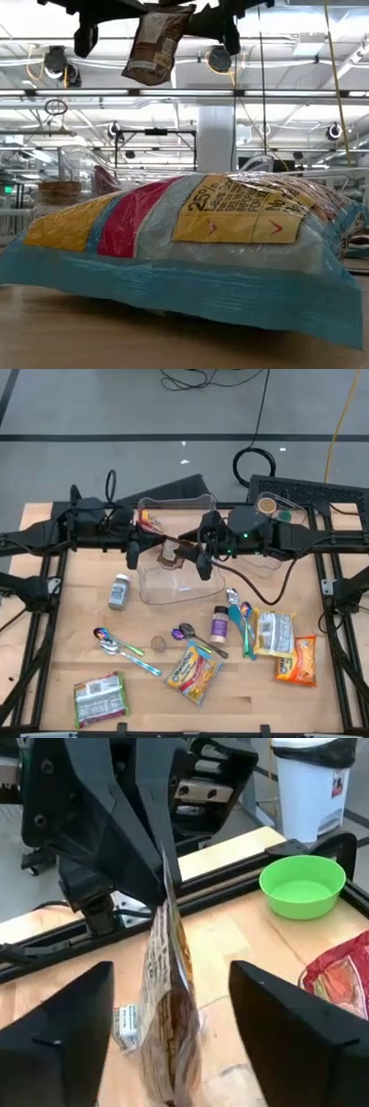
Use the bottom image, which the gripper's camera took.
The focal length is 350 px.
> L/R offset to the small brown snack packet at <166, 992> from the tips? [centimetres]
left 0.1 cm
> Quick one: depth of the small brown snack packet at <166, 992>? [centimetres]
10.9 cm
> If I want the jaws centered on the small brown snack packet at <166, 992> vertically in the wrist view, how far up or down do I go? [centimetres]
down 0.5 cm
